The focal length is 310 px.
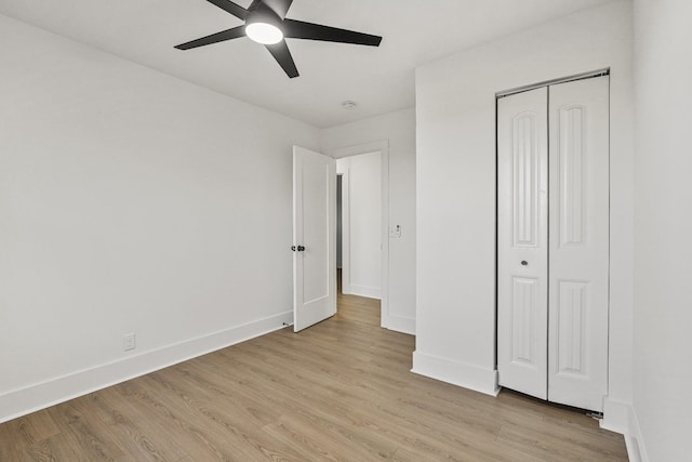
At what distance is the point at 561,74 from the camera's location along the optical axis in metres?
2.03

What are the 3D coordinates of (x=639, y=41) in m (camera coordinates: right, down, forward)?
(1.57, -1.01, 1.66)

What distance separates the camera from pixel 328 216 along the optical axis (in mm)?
4117

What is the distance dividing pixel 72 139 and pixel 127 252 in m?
0.92

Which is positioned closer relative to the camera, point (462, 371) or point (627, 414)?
point (627, 414)

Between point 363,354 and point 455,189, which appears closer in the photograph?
point 455,189

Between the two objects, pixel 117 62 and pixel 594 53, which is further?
pixel 117 62

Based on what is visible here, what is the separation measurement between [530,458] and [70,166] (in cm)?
347

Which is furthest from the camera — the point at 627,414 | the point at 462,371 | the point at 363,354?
the point at 363,354

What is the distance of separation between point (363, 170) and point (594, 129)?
3.70m

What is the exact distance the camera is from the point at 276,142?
379 centimetres

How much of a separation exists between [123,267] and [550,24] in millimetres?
3615

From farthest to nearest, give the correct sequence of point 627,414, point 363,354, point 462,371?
point 363,354
point 462,371
point 627,414

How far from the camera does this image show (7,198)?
200cm

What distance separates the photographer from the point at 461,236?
2.42 meters

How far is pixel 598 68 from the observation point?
1.92 m

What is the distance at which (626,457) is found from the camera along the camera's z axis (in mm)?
1636

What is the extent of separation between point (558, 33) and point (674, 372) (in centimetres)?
204

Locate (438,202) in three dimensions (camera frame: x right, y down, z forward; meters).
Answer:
(0.75, -0.23, 2.53)

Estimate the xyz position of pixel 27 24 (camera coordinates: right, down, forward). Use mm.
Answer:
(-2125, -1378, 2068)

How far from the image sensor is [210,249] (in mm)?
3141

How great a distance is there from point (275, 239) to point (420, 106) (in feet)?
7.32

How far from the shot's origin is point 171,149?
2.82 meters
